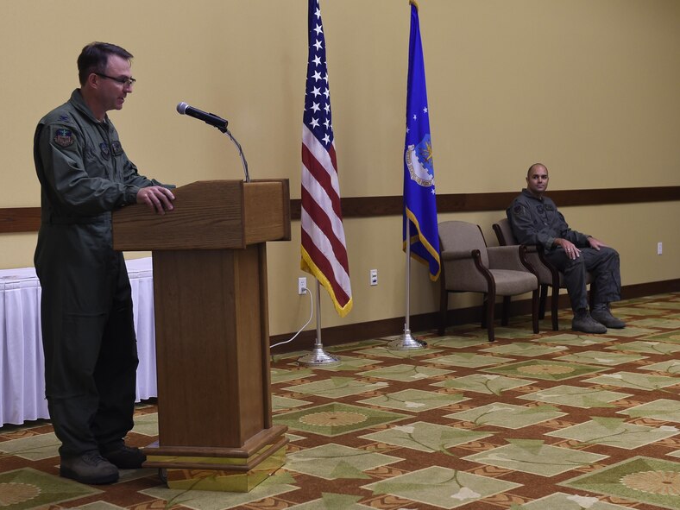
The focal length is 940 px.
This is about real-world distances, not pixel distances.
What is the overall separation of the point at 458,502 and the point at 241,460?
750mm

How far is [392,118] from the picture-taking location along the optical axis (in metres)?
7.00

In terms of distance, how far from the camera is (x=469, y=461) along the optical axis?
3.62 metres

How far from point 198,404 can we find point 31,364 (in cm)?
151

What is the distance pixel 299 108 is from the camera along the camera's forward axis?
6.39 m

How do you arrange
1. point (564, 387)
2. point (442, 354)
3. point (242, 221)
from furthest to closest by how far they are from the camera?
point (442, 354), point (564, 387), point (242, 221)

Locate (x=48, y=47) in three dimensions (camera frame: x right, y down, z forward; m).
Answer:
(-1.57, -1.11, 5.07)

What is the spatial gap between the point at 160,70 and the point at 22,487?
2907 mm

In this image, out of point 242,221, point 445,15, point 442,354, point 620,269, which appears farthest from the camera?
point 620,269

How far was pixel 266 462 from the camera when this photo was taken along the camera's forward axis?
3.41m

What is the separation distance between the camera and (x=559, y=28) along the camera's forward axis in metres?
8.37

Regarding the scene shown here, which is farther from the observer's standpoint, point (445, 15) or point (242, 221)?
point (445, 15)

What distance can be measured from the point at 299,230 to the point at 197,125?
1.04 meters

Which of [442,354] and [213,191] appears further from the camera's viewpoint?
[442,354]

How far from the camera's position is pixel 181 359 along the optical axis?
330cm

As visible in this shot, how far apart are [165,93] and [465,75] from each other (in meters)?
2.84

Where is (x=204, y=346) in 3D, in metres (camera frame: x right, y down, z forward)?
(-0.47, 0.32, 3.28)

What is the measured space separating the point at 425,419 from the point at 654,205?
235 inches

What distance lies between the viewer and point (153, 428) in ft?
14.3

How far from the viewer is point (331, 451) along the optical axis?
3.81m

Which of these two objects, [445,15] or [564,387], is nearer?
[564,387]

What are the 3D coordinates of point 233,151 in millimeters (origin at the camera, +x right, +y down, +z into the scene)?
(-682, -662, 6027)

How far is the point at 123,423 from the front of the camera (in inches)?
143
